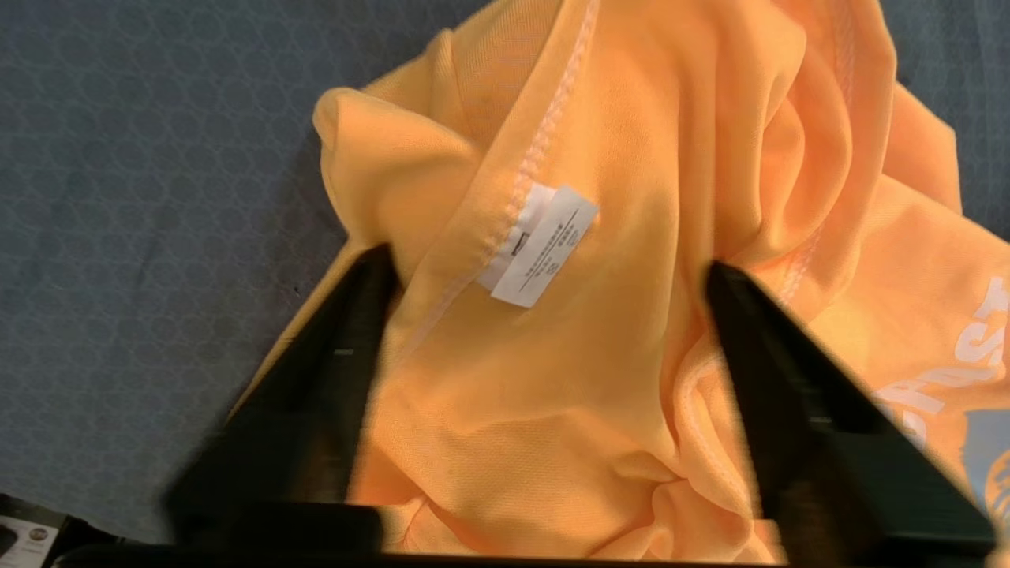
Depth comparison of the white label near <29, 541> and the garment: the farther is the white label.
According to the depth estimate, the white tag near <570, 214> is 10 cm from the camera.
